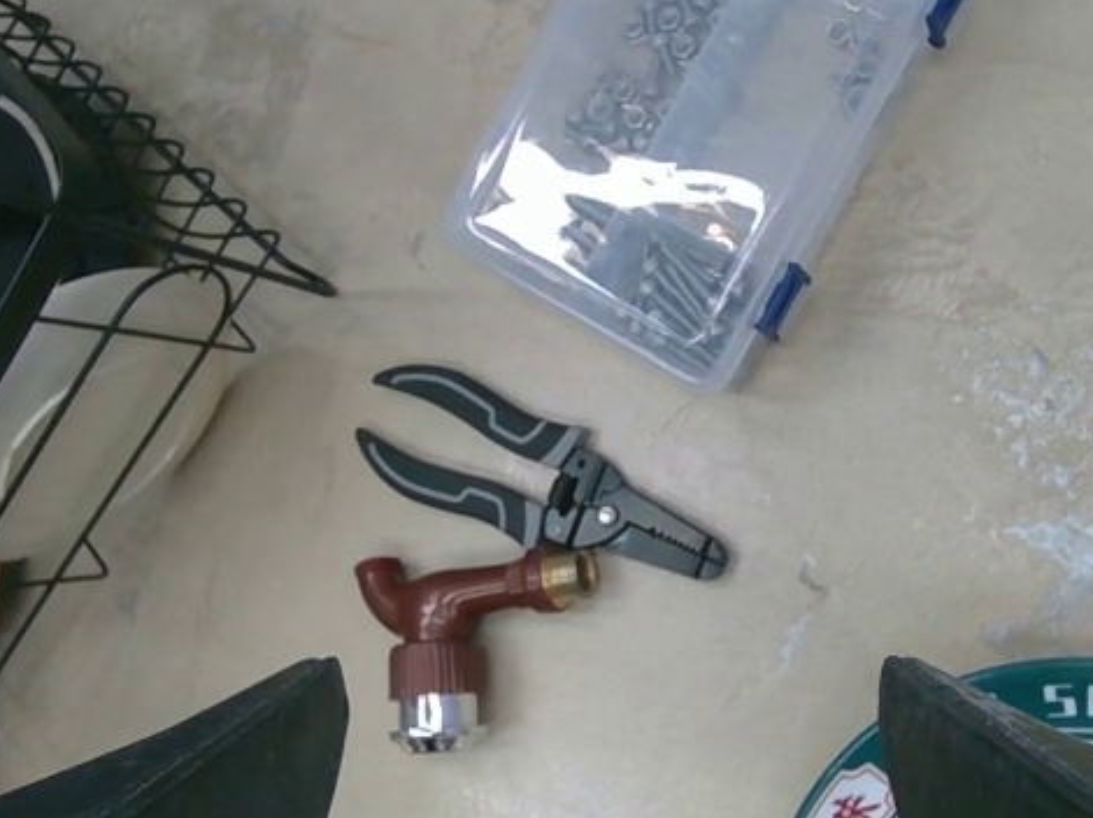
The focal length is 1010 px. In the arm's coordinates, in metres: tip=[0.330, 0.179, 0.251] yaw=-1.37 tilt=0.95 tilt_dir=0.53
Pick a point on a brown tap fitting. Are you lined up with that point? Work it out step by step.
Brown tap fitting: pixel (426, 607)
Where the gripper would land if lowered straight down: (878, 606)
Offset right in the picture ≈ -0.175 m
Offset up in the picture ≈ 0.000 m
Picture right, in the arm's axes = (cos(yaw), sin(yaw)) = (cos(-1.37), sin(-1.37)) = (0.199, -0.980)
Picture up, in the arm's axes = (-sin(yaw), cos(yaw)) = (0.980, 0.199)
Move = offset right * picture right + offset up * picture up = -0.175 * (0.199, -0.980) + 0.000 * (0.980, 0.199) = (-0.035, 0.171) m
Target = tip + move = (0.330, 0.179) + (-0.035, 0.171) = (0.295, 0.350) m
Distance to move = sqrt((-0.035)^2 + 0.171^2) = 0.175 m
Lined up (within 0.02 m)? 0.175 >= 0.02, so no
